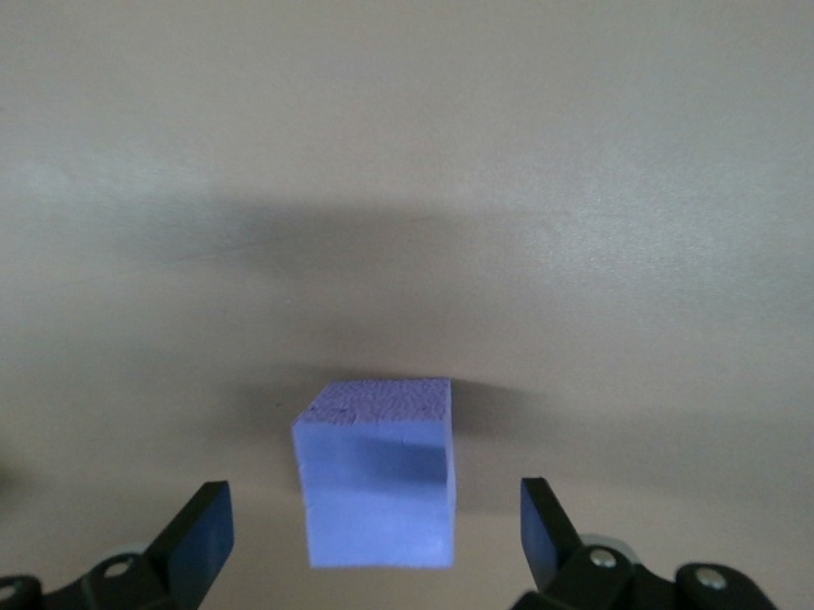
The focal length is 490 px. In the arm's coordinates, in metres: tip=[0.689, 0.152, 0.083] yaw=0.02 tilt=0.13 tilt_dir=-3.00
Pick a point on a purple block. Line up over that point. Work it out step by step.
Purple block: at (372, 439)
Spot straight below the gripper: (390, 453)
Error right in the picture ≈ -0.007 m
Error up in the picture ≈ 0.005 m
Picture right, in the arm's axes = (cos(yaw), sin(yaw)) = (cos(0.02), sin(0.02)) = (1.000, 0.020)
Picture up, in the arm's axes = (-sin(yaw), cos(yaw)) = (-0.020, 1.000)
Move = error right × picture right + error up × picture up = -0.007 × (1.000, 0.020) + 0.005 × (-0.020, 1.000) = (-0.007, 0.005) m
Goal = tip + move = (0.689, 0.152) + (-0.007, 0.005) = (0.682, 0.157) m
Distance to move = √((-0.007)² + 0.005²) = 0.009 m
Lined up to begin with (within 0.02 m)? 0.009 < 0.02, so yes
